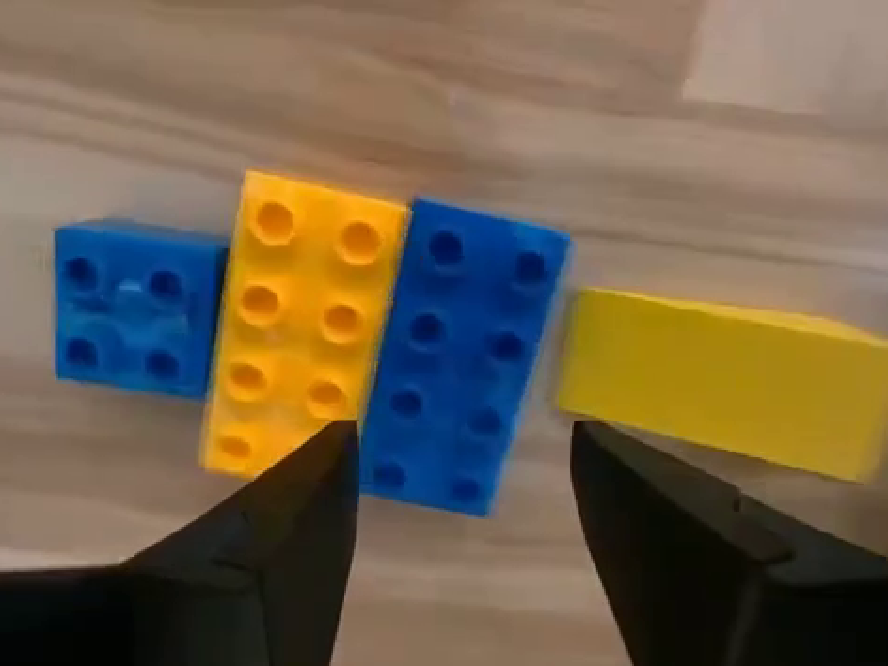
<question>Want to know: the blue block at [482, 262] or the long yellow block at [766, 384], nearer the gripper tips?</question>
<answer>The blue block.</answer>
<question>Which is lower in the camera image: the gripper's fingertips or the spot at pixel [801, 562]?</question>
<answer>The spot at pixel [801, 562].</answer>
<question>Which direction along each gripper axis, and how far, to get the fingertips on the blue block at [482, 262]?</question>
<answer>0.1 inches right, 1.1 inches up, 0.7 inches forward.</answer>
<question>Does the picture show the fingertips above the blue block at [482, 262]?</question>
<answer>No.</answer>
